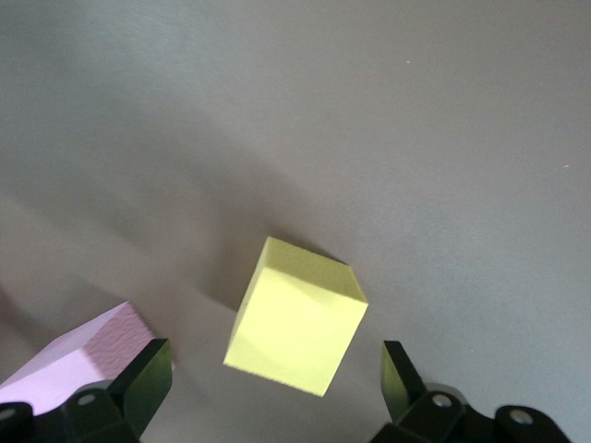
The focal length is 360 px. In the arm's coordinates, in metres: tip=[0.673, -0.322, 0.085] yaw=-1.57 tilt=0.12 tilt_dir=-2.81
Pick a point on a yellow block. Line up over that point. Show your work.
Yellow block: at (296, 327)
Where the gripper would land: (277, 330)
Offset right in the picture ≈ 0.011 m
Offset up in the picture ≈ 0.001 m
Picture right, in the arm's axes = (cos(yaw), sin(yaw)) = (cos(-1.57), sin(-1.57)) = (0.001, -1.000)
Picture up, in the arm's axes = (-sin(yaw), cos(yaw)) = (1.000, 0.001)
Move = offset right × picture right + offset up × picture up = 0.011 × (0.001, -1.000) + 0.001 × (1.000, 0.001) = (0.001, -0.011) m
Target = tip + move = (0.673, -0.322) + (0.001, -0.011) = (0.674, -0.333) m
Length of the move = √(0.001² + (-0.011)²) = 0.011 m
Lined up before moving (within 0.02 m)? 0.011 < 0.02, so yes
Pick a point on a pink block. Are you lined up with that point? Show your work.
Pink block: at (78, 354)
Where the gripper would land: (277, 330)
Offset right in the picture ≈ -0.108 m
Offset up in the picture ≈ -0.012 m
Picture right, in the arm's axes = (cos(yaw), sin(yaw)) = (cos(-1.57), sin(-1.57)) = (0.001, -1.000)
Picture up, in the arm's axes = (-sin(yaw), cos(yaw)) = (1.000, 0.001)
Move = offset right × picture right + offset up × picture up = -0.108 × (0.001, -1.000) + (-0.012) × (1.000, 0.001) = (-0.012, 0.108) m
Target = tip + move = (0.673, -0.322) + (-0.012, 0.108) = (0.661, -0.214) m
Length of the move = √((-0.012)² + 0.108²) = 0.109 m
Lined up (within 0.02 m)? 0.109 ≥ 0.02, so no
